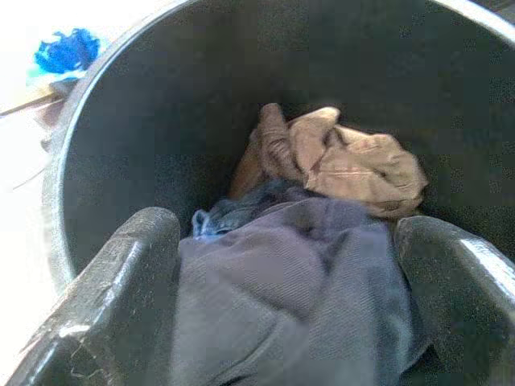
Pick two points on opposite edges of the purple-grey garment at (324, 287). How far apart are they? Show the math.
Physical span ≈ 7.1 cm
Edge pixels: (179, 287), (405, 287)
Apparent span = 405 − 179 = 226 px
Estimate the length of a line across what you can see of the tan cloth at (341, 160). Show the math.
Physical span ≈ 18.9 cm
Edge pixels: (248, 148), (421, 171)
Apparent span = √((421 − 248)² + (171 − 148)²) = 175 px
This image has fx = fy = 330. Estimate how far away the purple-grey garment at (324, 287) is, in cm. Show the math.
Depth = focal length × physical span / apparent span = 330 × 7.1 / 226 = 10.4 cm
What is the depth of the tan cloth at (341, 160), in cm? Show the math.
Depth = focal length × physical span / apparent span = 330 × 18.9 / 175 = 35.6 cm
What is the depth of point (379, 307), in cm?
10.3
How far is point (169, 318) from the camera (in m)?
0.09
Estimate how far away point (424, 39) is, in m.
0.25
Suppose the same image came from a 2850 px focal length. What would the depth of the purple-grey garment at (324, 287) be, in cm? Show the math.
Depth = focal length × physical span / apparent span = 2850 × 7.1 / 226 = 89.5 cm
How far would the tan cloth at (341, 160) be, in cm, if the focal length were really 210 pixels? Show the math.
Depth = focal length × physical span / apparent span = 210 × 18.9 / 175 = 22.7 cm
